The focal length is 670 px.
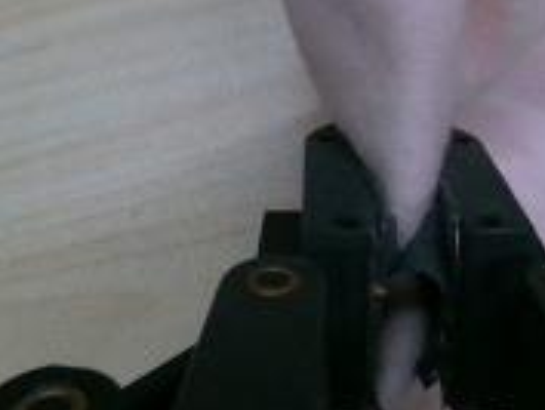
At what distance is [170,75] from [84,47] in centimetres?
1.8

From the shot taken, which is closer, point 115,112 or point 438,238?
point 438,238

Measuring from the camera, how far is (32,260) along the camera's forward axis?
4.84 inches

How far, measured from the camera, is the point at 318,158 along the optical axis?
3.65 inches

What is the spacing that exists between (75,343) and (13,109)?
0.147 feet

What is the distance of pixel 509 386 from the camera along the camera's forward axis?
0.254 feet

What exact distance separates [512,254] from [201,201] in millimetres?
62

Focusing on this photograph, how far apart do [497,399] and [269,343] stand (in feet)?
0.107

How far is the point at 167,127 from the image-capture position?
0.411 ft

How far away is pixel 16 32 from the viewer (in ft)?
0.429

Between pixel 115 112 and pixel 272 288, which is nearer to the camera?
pixel 272 288

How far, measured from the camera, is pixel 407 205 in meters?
0.087

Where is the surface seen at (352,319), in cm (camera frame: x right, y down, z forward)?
(0.9, 1.3, 7.7)

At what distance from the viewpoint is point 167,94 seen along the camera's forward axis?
4.98 inches

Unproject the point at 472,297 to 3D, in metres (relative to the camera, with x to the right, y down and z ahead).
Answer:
(0.023, 0.011, 0.076)

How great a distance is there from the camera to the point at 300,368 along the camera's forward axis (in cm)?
6.0
